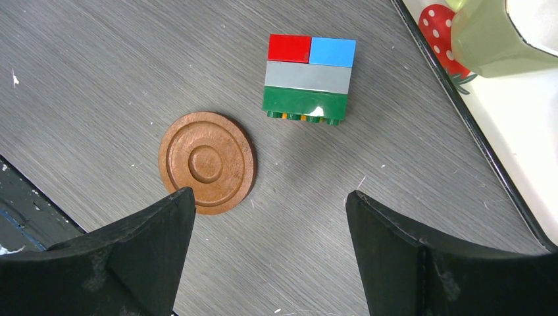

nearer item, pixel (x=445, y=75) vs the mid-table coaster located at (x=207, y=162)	Pixel (x=445, y=75)
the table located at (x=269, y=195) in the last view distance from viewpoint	299 millimeters
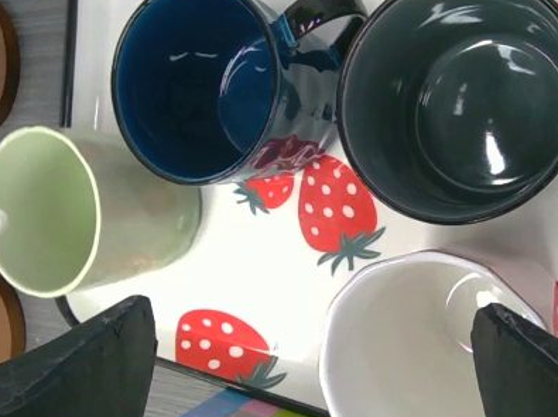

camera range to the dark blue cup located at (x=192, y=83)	328 millimeters
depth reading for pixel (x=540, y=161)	275 millimeters
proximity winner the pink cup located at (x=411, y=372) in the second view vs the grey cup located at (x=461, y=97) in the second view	The pink cup
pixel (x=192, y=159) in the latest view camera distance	307 millimeters
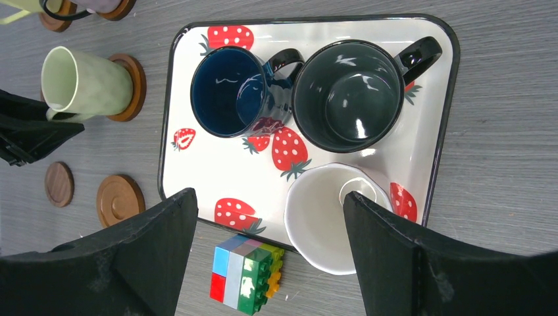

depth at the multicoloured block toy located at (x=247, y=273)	309 millimeters
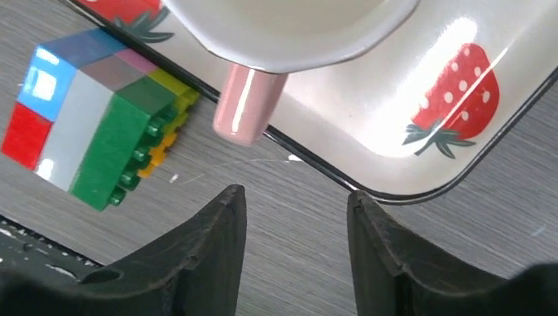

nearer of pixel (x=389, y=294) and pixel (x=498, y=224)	Pixel (x=389, y=294)
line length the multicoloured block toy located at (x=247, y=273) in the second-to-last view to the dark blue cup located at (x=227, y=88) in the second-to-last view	209 millimeters
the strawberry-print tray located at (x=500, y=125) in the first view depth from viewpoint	240 millimeters
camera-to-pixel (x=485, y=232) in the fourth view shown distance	258 millimeters
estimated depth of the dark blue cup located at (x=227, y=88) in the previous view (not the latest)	332 millimeters
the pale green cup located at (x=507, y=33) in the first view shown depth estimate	144 millimeters
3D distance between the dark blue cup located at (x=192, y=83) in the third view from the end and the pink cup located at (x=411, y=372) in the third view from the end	186 millimeters
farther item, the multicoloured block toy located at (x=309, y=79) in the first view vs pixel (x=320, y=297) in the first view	Pixel (x=320, y=297) in the first view
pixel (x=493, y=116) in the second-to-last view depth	260 millimeters
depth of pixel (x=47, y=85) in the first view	342 millimeters
